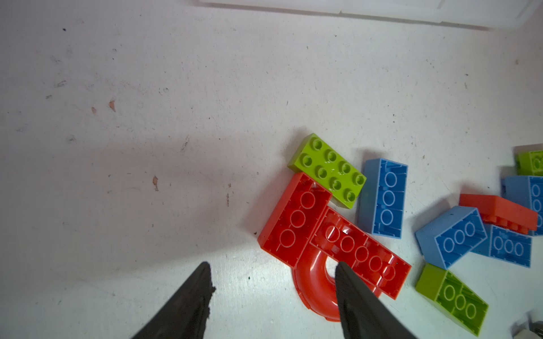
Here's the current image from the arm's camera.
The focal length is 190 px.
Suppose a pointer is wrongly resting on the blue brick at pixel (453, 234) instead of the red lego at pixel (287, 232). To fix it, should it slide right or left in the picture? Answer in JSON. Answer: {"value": "left"}
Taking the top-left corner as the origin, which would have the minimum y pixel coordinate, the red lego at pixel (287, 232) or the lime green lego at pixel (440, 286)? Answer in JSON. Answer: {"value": "the red lego"}
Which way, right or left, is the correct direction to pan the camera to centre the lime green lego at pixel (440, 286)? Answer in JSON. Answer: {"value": "right"}
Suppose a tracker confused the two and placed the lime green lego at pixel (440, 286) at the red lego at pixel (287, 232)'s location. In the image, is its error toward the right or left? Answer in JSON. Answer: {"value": "left"}
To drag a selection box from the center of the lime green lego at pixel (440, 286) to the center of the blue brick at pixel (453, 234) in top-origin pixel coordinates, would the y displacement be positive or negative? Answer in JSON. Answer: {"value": "negative"}
